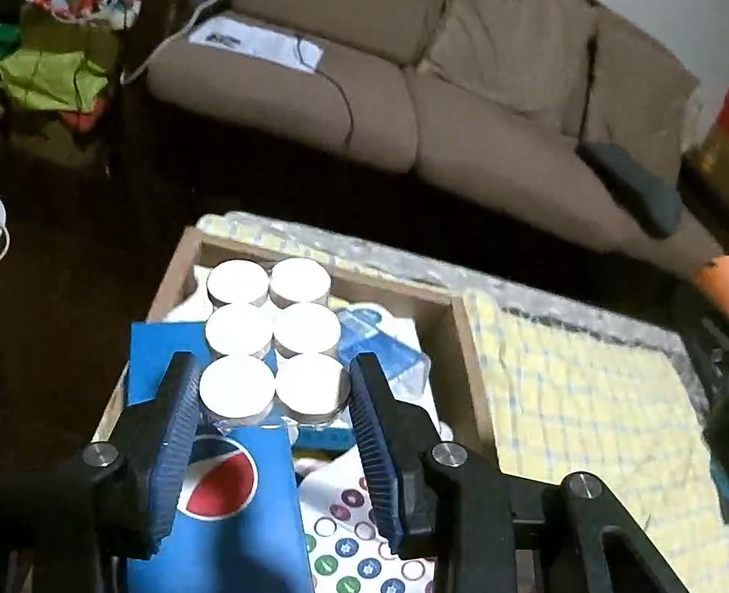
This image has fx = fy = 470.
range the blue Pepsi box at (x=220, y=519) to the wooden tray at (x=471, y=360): 0.224 m
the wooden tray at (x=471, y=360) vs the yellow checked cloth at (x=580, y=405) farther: the yellow checked cloth
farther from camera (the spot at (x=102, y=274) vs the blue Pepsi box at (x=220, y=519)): the spot at (x=102, y=274)
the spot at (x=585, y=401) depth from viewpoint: 0.496 m
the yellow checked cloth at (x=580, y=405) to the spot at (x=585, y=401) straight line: 0.014 m
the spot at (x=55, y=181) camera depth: 0.962 m
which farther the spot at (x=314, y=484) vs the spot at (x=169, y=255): the spot at (x=169, y=255)
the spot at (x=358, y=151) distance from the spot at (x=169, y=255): 0.462 m
